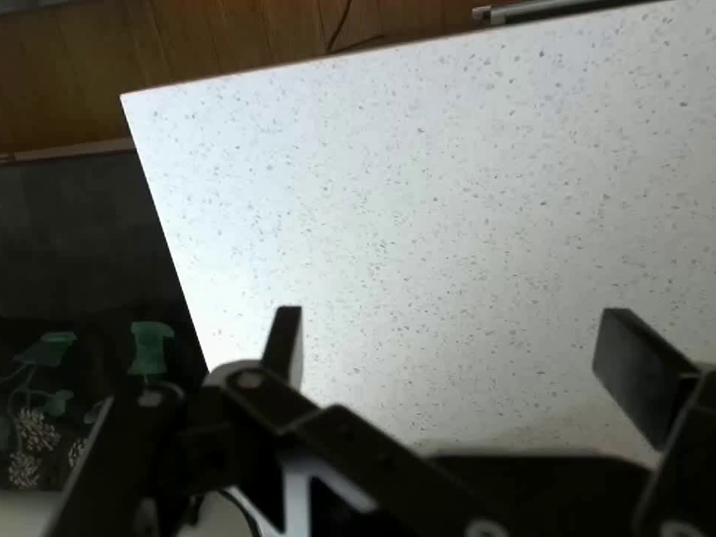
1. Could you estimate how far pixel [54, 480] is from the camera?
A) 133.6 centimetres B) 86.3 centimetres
B)
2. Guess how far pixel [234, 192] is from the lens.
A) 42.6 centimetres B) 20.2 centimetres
A)
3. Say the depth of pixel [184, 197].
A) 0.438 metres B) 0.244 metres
A)
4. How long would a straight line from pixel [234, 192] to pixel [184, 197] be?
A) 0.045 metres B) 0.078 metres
A)
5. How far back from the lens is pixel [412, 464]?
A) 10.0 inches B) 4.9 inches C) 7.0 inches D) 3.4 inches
D)
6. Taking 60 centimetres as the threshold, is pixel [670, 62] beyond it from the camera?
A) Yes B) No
B)
